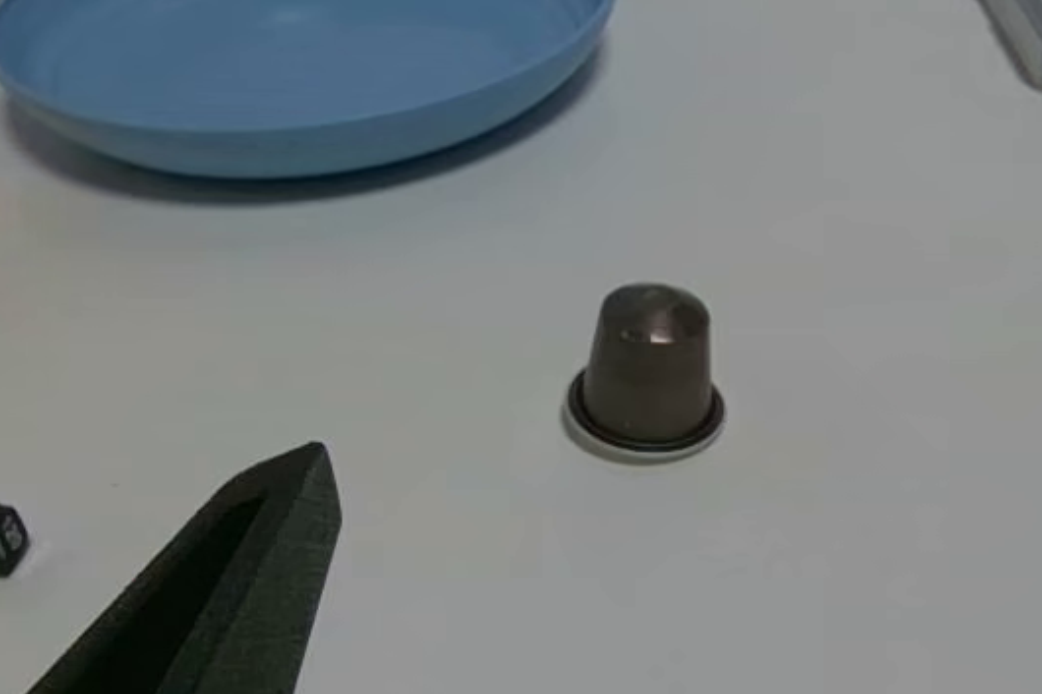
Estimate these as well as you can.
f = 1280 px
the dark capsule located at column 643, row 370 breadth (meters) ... 0.03
